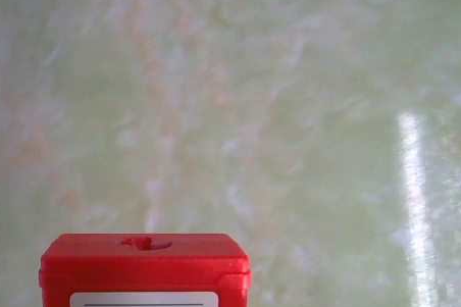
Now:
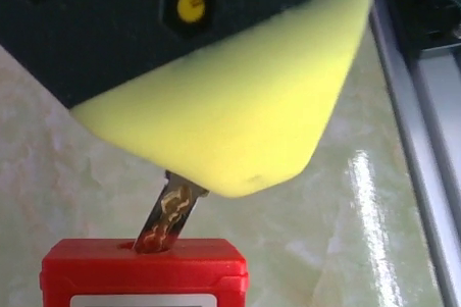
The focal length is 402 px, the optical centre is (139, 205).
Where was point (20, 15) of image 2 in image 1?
moved
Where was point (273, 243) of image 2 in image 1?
[437, 94]
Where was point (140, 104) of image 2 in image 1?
out of view
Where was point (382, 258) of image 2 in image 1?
out of view
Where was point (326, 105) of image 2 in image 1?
moved
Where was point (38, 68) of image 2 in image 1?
moved
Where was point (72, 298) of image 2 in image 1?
moved
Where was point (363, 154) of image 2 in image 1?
out of view
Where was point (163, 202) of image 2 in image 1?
moved
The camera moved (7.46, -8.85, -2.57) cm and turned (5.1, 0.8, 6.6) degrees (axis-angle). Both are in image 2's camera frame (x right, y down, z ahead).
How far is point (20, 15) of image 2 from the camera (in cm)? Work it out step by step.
Same point in image 1: it moved, so can't triangulate
Estimated depth: about 4.6 cm
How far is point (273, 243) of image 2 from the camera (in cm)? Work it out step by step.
Same point in image 1: (437, 94)
Lens distortion: small
Corrected for the turn = (437, 94) rotated by (-5.1, -0.8, -6.6) degrees = (409, 101)
Shift in y = 101 - 243 = -142 px
Pixels from centre = 101 - 205 = -104 px
Depth = (focal length * move down - pixels from centre * move ahead) / shift = (402 * (-8.85) - (-104) * (-2.57)) / (-142) = (-3557.7 - 267.28) / (-142) = -3824.98 / (-142) = 26.9 cm
